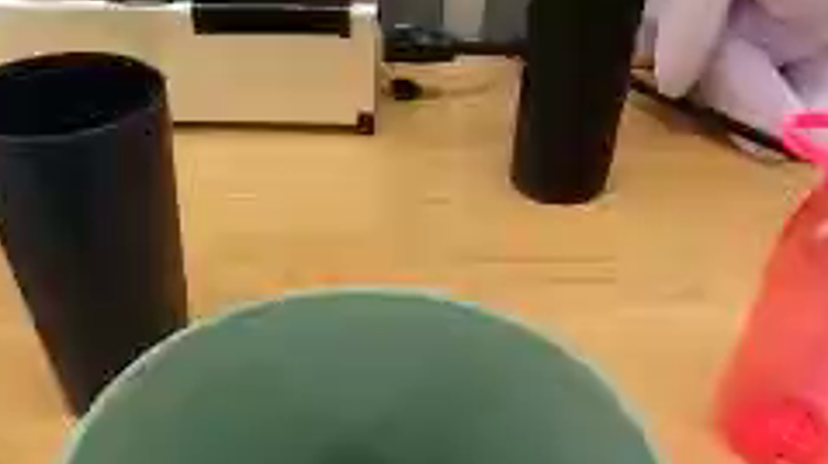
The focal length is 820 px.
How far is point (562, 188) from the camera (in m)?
0.599
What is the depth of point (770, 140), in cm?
64.2
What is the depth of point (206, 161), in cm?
64.9
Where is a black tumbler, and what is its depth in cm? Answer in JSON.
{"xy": [57, 147], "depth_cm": 32.0}
